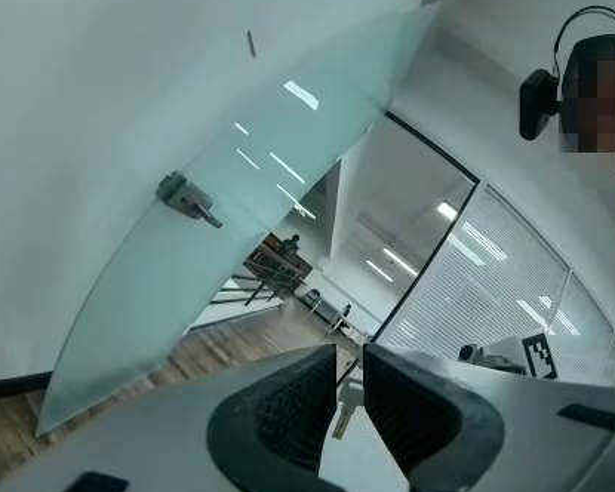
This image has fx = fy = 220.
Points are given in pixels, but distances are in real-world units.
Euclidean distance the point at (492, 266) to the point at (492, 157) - 0.8 meters
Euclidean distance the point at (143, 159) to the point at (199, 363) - 1.6 meters
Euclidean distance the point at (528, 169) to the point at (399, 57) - 1.4 meters
